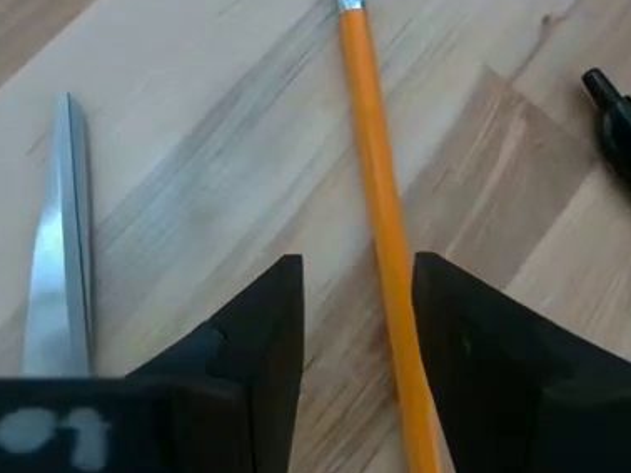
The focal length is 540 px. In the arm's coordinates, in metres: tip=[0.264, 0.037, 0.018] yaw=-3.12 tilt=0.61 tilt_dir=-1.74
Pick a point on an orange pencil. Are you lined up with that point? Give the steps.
Orange pencil: pixel (374, 196)
Where the gripper would land if lowered vertically: (346, 285)
Gap right in the image ≈ 0.006 m
Gap up in the image ≈ 0.022 m
Image right, in the arm's axes = (cos(yaw), sin(yaw)) = (cos(-3.12), sin(-3.12)) = (-1.000, -0.022)
Image up, in the arm's axes = (-sin(yaw), cos(yaw)) = (0.022, -1.000)
Move = gap right × image right + gap up × image up = 0.006 × (-1.000, -0.022) + 0.022 × (0.022, -1.000) = (-0.006, -0.022) m
New position = tip + move = (0.264, 0.037) + (-0.006, -0.022) = (0.258, 0.015) m
Distance to move = √((-0.006)² + (-0.022)²) = 0.023 m
Lined up (within 0.02 m)? 0.023 ≥ 0.02, so no
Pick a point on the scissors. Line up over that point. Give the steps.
Scissors: pixel (59, 236)
Where the gripper would land if lowered vertically: (346, 285)
Gap right in the image ≈ -0.067 m
Gap up in the image ≈ 0.010 m
Image right, in the arm's axes = (cos(yaw), sin(yaw)) = (cos(-3.12), sin(-3.12)) = (-1.000, -0.022)
Image up, in the arm's axes = (-sin(yaw), cos(yaw)) = (0.022, -1.000)
Move = gap right × image right + gap up × image up = -0.067 × (-1.000, -0.022) + 0.010 × (0.022, -1.000) = (0.067, -0.009) m
New position = tip + move = (0.264, 0.037) + (0.067, -0.009) = (0.331, 0.028) m
Distance to move = √(0.067² + (-0.009)²) = 0.068 m
Lined up already (within 0.02 m)? 0.068 ≥ 0.02, so no
